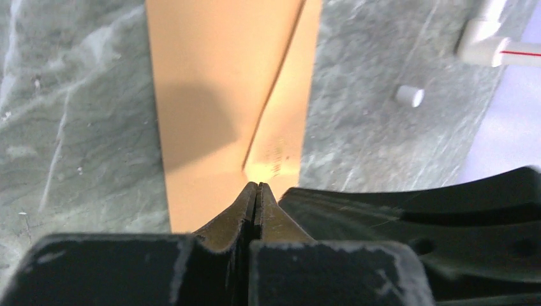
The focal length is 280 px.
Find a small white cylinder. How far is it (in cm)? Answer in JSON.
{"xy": [410, 95], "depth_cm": 29.3}
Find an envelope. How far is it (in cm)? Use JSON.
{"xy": [233, 46], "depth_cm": 15.7}
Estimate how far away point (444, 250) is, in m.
0.11
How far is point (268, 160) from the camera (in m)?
0.21
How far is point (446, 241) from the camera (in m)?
0.11
